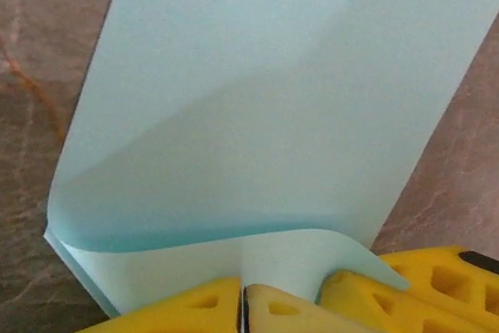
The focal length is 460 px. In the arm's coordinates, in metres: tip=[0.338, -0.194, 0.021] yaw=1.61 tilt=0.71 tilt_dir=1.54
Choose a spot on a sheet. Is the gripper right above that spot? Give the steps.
Sheet: pixel (312, 57)
Where the gripper would land: (217, 287)
Offset right in the picture: about 0.026 m
Offset up in the picture: about 0.045 m
Picture right, in the arm's axes = (cos(yaw), sin(yaw)) = (cos(1.61), sin(1.61)) = (-0.039, 0.999)
Picture up, in the arm's axes = (-sin(yaw), cos(yaw)) = (-0.999, -0.039)
Move = offset right * picture right + offset up * picture up = 0.026 * (-0.039, 0.999) + 0.045 * (-0.999, -0.039) = (-0.046, 0.024) m
Goal = tip + move = (0.338, -0.194) + (-0.046, 0.024) = (0.292, -0.170) m
Distance to move = sqrt((-0.046)^2 + 0.024^2) = 0.052 m
Lined up (within 0.02 m)? 0.052 >= 0.02, so no
